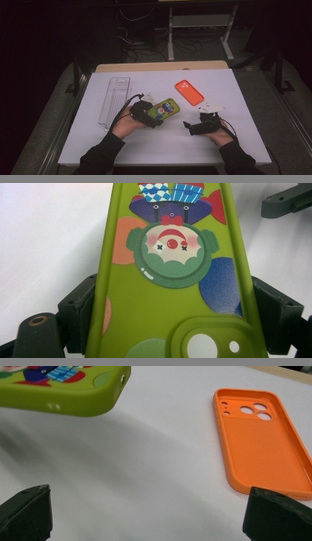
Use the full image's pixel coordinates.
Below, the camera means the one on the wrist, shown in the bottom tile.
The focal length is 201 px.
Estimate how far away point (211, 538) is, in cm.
14.7
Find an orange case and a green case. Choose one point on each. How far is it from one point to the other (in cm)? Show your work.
Orange case: at (262, 442), depth ≈ 20.7 cm
Green case: at (38, 387), depth ≈ 10.8 cm
Offset in the image plane ≈ 18.9 cm
Depth offset = 20.7 - 10.8 = 9.9 cm
Distance = √(offset in the image plane² + depth offset²) = √(18.9² + 9.9²) = 21.3 cm
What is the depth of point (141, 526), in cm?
15.5
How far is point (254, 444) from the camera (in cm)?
20.5
